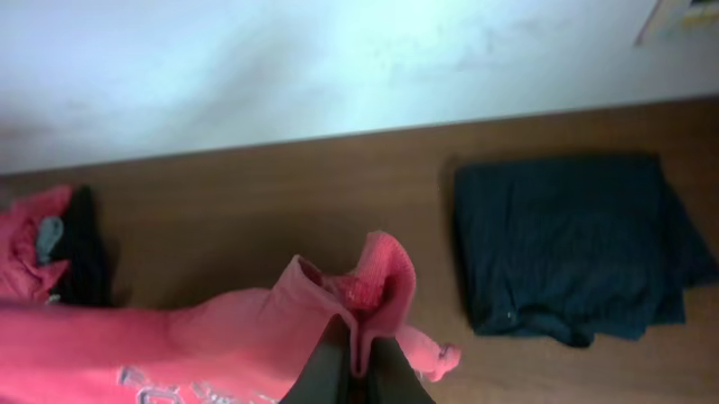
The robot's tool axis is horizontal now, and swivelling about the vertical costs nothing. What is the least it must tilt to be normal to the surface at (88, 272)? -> Approximately 68°
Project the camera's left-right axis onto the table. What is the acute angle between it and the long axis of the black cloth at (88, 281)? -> Approximately 67°
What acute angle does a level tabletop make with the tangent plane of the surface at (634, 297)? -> Approximately 11°
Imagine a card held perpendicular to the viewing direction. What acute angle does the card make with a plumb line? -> Approximately 62°
